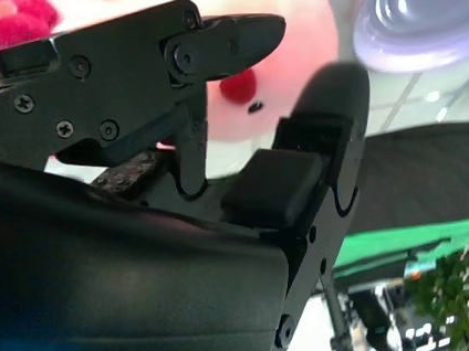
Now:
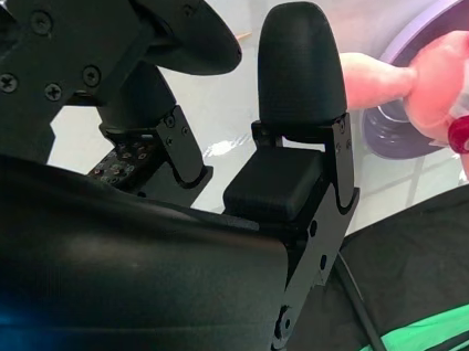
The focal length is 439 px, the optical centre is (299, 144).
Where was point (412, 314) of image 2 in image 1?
[356, 226]
